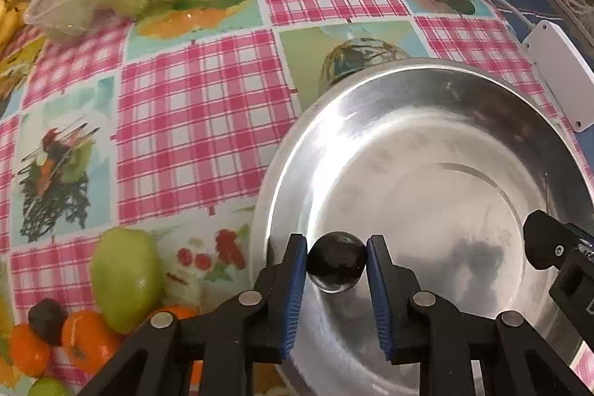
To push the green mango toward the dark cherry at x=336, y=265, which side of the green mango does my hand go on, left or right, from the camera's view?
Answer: Left
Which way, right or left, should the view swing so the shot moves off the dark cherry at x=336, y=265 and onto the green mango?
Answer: Left
